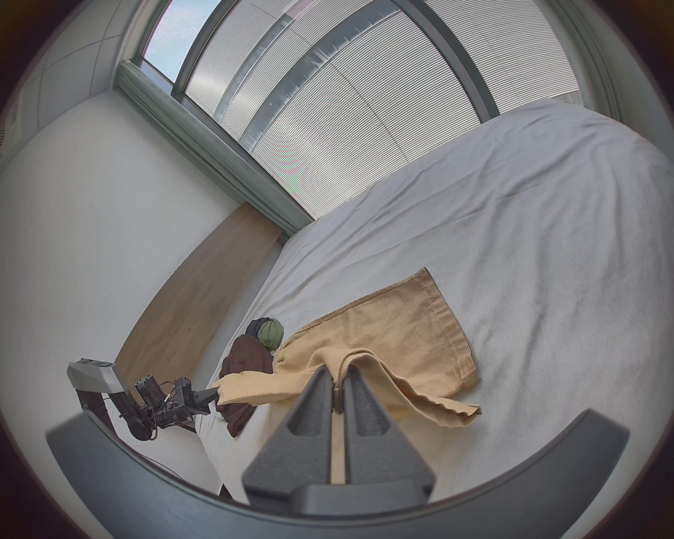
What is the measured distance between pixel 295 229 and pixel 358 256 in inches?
38.41

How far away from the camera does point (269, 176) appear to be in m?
1.25

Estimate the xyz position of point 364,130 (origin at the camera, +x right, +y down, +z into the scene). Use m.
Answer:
(0.166, -0.816, 0.905)

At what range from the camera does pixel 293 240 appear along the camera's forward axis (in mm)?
1345

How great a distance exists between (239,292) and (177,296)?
376 millimetres

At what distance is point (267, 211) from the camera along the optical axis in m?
1.32

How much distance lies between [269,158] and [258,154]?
0.10m

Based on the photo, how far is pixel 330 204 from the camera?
1309 millimetres

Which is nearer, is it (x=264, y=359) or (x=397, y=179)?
(x=264, y=359)

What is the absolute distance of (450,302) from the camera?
0.905ft

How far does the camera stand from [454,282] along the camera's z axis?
293 millimetres

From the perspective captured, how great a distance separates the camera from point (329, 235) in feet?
2.92

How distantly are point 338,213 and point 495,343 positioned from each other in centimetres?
98.4

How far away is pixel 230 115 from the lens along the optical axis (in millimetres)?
958

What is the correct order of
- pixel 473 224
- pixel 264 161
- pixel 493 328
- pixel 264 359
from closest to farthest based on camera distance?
pixel 493 328, pixel 473 224, pixel 264 359, pixel 264 161

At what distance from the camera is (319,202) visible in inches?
52.00

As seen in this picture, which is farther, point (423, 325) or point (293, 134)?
point (293, 134)

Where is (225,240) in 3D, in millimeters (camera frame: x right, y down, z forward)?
(-746, -195, 1111)

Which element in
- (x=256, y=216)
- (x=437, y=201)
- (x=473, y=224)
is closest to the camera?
(x=473, y=224)

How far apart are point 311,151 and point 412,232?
0.97m

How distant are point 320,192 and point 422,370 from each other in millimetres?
1271

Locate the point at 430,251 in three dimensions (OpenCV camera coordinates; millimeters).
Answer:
(210, -40, 380)

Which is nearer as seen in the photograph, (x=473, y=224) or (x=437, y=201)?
(x=473, y=224)
